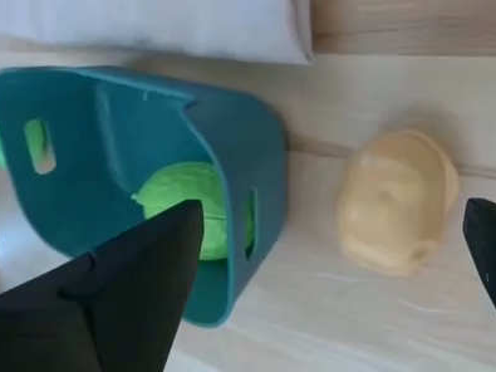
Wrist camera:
Q: Tearing strips off a print of this image starting at its bottom, which of the green ball near (185, 181) or the shallow teal plastic tupperware near (131, 122) is torn away first?
A: The green ball
Q: Sweeping a ruler's edge top-to-bottom across the picture, which object does it meet first, the shallow teal plastic tupperware near (131, 122) or the green ball near (185, 181)?
A: The shallow teal plastic tupperware
Q: If someone said the camera shows the shallow teal plastic tupperware near (131, 122) on the gripper's right, would you disagree or agree?
A: Disagree
Q: Would panning the wrist camera slightly right bring the shallow teal plastic tupperware near (131, 122) nearer the image centre?
A: No
